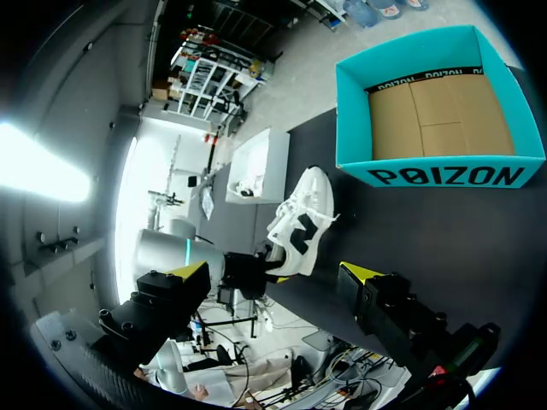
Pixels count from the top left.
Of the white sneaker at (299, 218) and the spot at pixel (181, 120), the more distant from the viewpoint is the spot at pixel (181, 120).
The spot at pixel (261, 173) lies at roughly 2.8 feet from the camera.
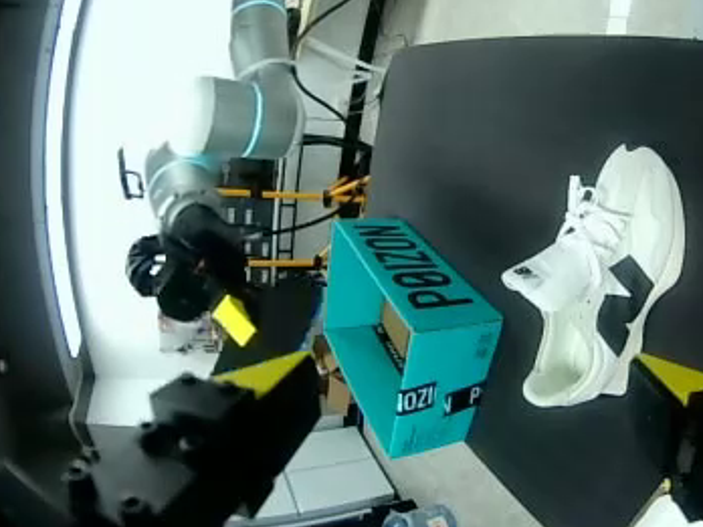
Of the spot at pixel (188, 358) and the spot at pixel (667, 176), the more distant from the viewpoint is the spot at pixel (188, 358).
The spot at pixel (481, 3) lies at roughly 5.9 feet from the camera.
